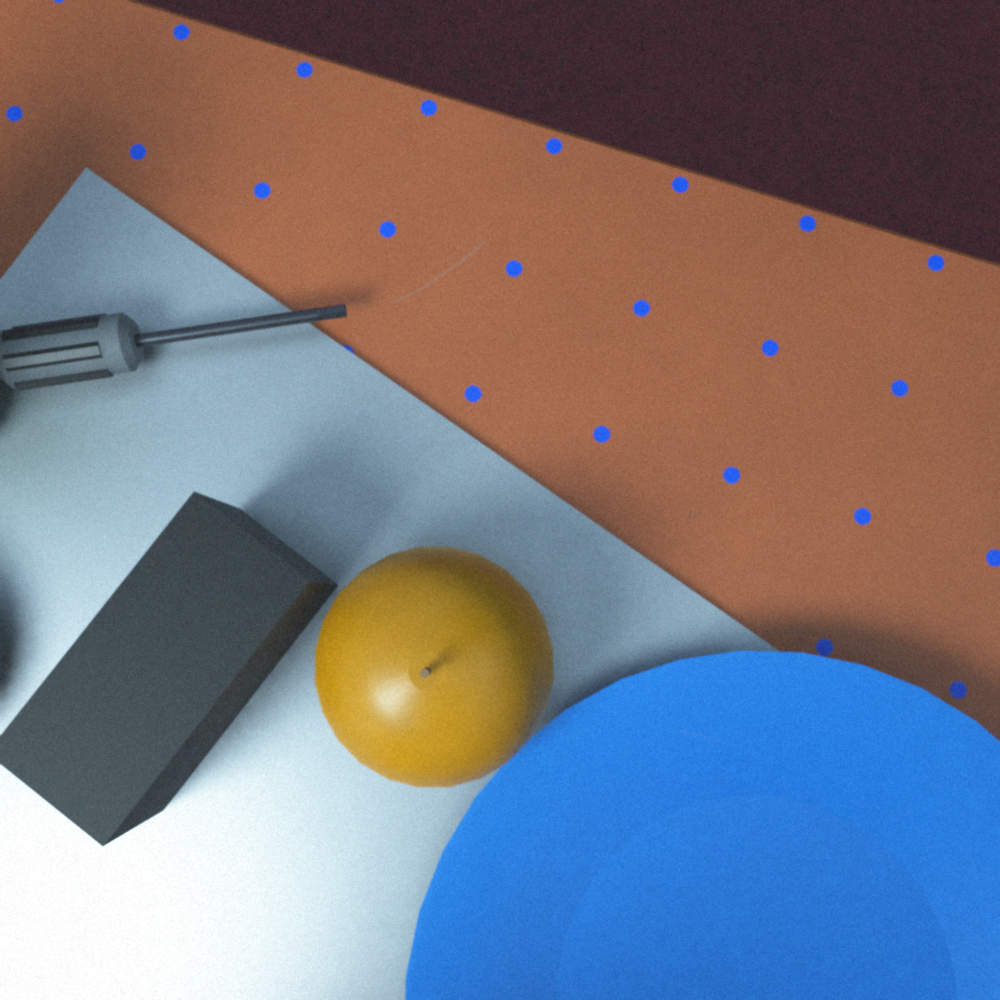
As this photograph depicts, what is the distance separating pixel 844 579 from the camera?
399mm

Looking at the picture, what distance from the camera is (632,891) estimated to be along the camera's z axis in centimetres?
38.3

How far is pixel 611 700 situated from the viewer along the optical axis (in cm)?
37.1

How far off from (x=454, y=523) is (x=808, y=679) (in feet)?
0.441

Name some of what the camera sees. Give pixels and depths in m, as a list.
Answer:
- block (163, 669): 0.336 m

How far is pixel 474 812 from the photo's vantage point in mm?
367

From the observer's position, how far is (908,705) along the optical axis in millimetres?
372

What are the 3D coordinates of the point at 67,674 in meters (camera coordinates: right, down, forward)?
(-0.132, 0.053, 0.336)

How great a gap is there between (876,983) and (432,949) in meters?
0.154

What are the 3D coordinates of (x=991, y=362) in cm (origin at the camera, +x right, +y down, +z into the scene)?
(18.2, -5.1, 40.7)

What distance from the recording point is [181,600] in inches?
13.32

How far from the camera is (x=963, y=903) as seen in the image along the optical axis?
37.9 cm

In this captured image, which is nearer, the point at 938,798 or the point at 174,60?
the point at 938,798

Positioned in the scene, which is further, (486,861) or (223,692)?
(486,861)

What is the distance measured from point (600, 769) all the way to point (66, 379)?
232 millimetres

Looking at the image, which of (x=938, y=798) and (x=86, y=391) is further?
(x=86, y=391)

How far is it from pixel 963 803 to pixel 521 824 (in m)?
0.151

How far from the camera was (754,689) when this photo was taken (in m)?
0.375
